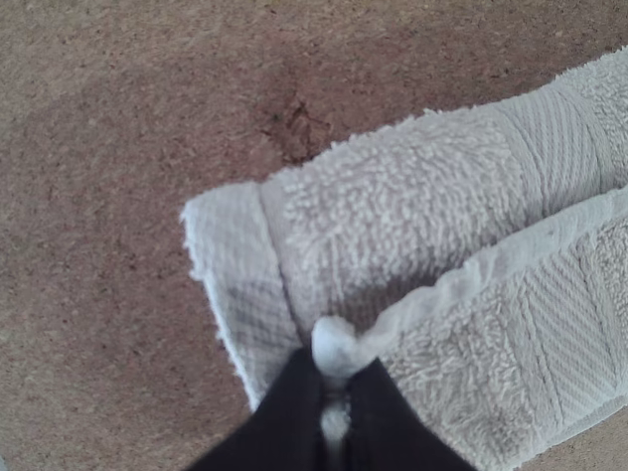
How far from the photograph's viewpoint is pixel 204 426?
13.1 centimetres

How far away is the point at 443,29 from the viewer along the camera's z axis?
0.121m

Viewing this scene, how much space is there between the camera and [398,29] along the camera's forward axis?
120 mm

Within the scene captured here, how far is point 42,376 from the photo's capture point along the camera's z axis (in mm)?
125

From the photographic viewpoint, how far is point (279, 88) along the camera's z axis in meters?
0.120

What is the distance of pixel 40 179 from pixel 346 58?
79mm

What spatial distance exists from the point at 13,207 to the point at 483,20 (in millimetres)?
127

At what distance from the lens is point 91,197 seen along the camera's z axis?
11.9 centimetres

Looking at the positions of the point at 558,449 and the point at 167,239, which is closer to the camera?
the point at 167,239

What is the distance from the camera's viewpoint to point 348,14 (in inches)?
4.66

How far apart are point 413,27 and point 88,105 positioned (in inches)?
3.12

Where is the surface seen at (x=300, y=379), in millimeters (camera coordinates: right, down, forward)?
(-2, 24, 88)

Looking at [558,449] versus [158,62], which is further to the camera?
[558,449]

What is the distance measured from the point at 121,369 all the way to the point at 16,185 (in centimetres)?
5.4

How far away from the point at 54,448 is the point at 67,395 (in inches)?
0.80

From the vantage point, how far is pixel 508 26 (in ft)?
0.403

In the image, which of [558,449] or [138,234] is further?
[558,449]

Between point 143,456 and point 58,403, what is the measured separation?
28 mm

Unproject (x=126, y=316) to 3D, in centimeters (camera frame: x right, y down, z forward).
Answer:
(-4.5, 1.9, 12.4)

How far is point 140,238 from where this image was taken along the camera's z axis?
12.2 cm

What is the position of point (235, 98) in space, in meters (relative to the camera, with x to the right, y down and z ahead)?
(-0.018, -0.031, 0.119)
